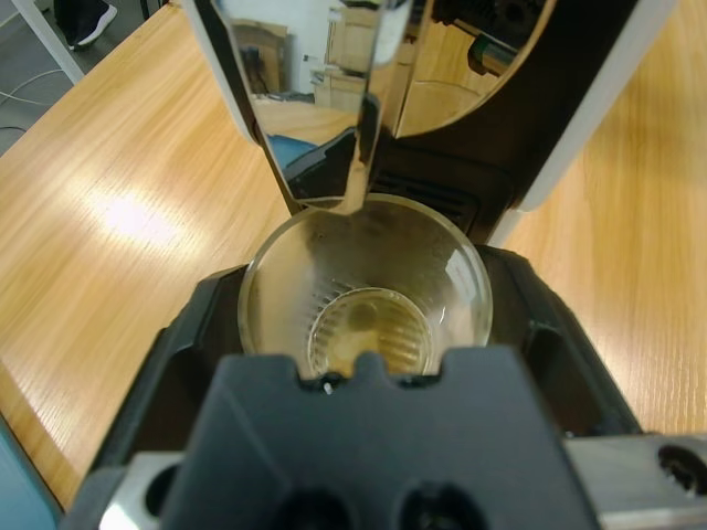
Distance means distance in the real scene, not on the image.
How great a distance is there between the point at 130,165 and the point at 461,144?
29.0 centimetres

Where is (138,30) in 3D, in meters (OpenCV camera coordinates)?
(-0.246, -0.284, 0.354)

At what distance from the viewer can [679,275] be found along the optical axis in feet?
0.687

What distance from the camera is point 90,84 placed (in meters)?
0.318

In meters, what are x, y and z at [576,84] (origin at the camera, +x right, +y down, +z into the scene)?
(0.044, -0.041, 0.066)

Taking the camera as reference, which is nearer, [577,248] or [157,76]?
[577,248]

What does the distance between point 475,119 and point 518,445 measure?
0.229ft

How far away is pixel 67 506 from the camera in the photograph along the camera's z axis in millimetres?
167

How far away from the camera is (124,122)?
291mm

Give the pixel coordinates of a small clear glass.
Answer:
[365, 277]

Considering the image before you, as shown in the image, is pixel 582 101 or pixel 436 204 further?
pixel 436 204

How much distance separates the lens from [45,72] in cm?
155.3

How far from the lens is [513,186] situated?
0.300ft

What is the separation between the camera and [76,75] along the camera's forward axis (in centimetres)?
122.5

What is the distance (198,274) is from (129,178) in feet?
0.380

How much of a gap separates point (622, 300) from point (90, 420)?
12.88 inches

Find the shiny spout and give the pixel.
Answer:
[370, 99]

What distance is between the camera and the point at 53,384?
0.195m

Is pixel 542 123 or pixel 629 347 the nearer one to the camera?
pixel 542 123
